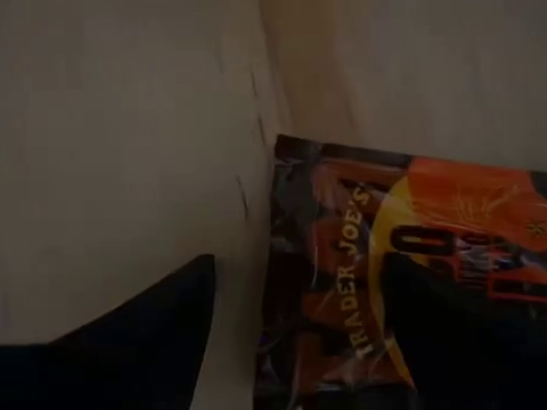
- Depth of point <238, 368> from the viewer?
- The range from the camera to point <238, 368> is 11.0 cm.
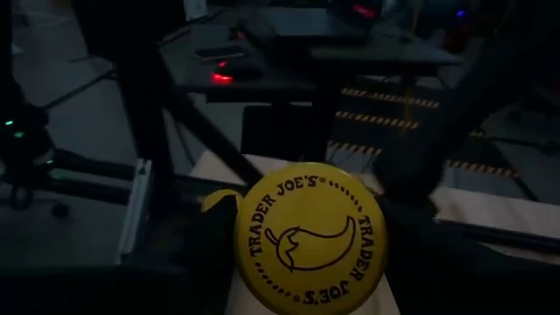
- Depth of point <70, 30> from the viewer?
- The range from the camera to point <70, 30> is 357.1 cm.
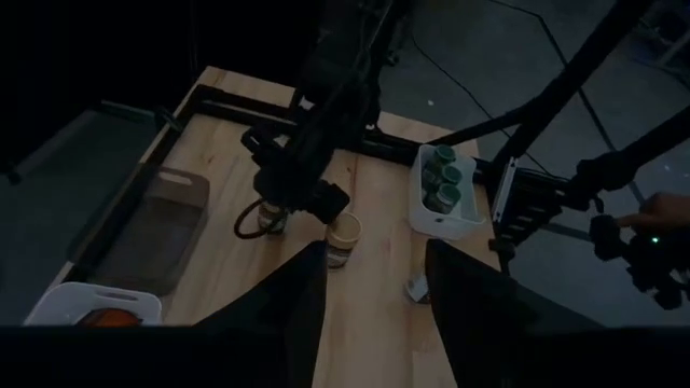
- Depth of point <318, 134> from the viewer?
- The range from the camera to point <318, 134> is 40.2 cm.
